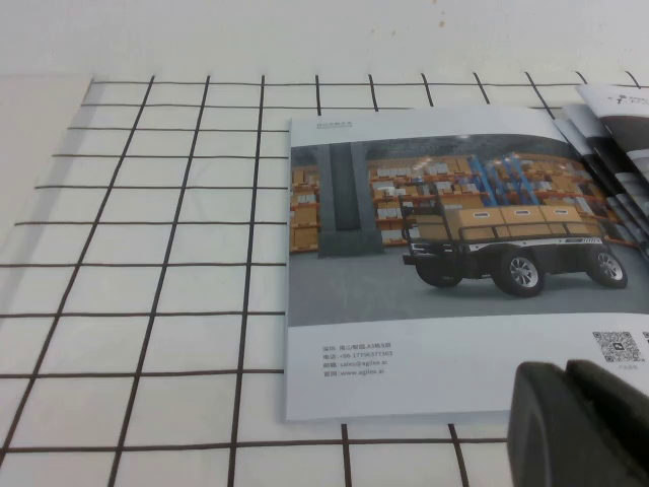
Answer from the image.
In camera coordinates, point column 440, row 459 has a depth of 27 centimetres.
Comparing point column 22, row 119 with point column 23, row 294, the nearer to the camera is point column 23, row 294.
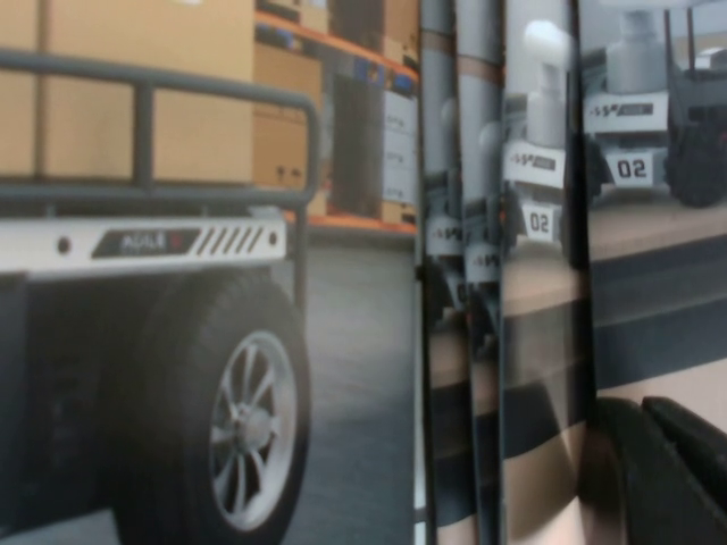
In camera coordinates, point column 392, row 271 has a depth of 10 centimetres.
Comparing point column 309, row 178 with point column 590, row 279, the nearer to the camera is point column 309, row 178.
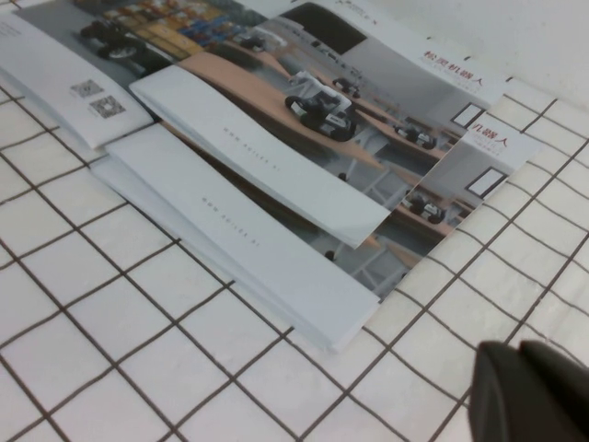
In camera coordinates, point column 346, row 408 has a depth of 30 centimetres.
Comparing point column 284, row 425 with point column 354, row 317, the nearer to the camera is point column 284, row 425.
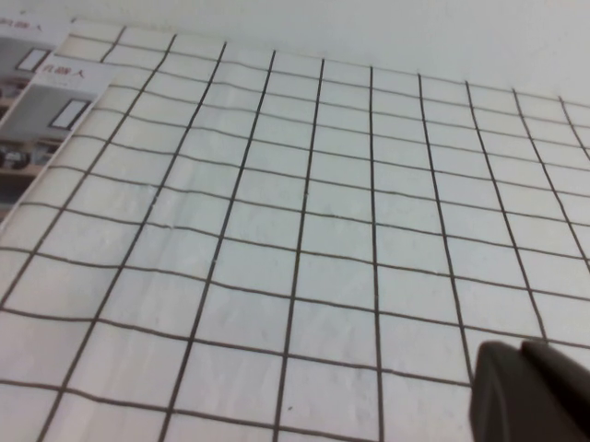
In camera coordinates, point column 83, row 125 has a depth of 41 centimetres.
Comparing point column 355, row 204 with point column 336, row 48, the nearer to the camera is point column 355, row 204.
